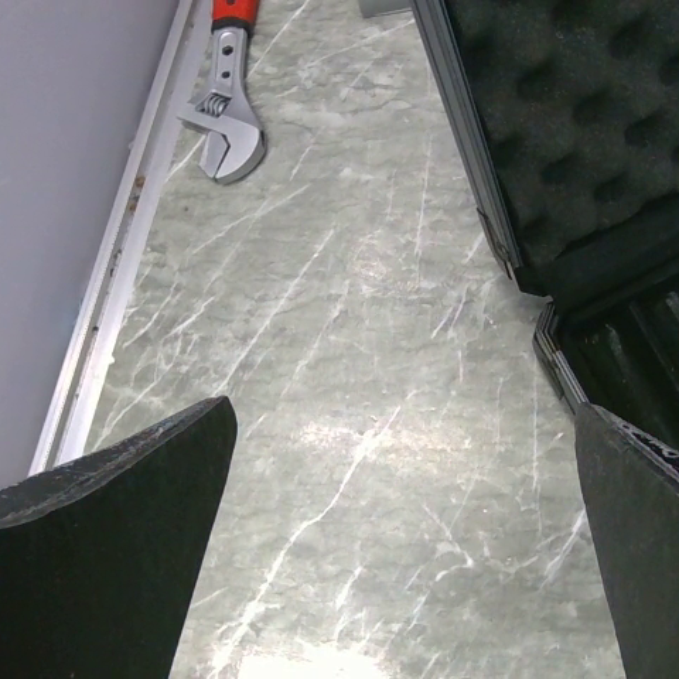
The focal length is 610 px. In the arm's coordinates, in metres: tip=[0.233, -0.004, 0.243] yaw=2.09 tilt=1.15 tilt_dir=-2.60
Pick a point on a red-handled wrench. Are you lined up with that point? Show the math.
Red-handled wrench: pixel (218, 113)
Going straight down, the gripper lands at: (437, 472)
Error right in the image ≈ -0.158 m
Error up in the image ≈ 0.252 m
Image right, in the arm's axes = (cos(yaw), sin(yaw)) = (cos(2.09), sin(2.09)) = (-0.496, 0.868)
Image up, in the arm's axes = (-sin(yaw), cos(yaw)) = (-0.868, -0.496)
Move = error right * image right + error up * image up = -0.158 * (-0.496, 0.868) + 0.252 * (-0.868, -0.496) = (-0.140, -0.262) m
Target = tip + move = (0.233, -0.004) + (-0.140, -0.262) = (0.093, -0.266) m
Distance to move = sqrt((-0.140)^2 + (-0.262)^2) = 0.297 m
Lined up (within 0.02 m)? 0.297 >= 0.02, so no
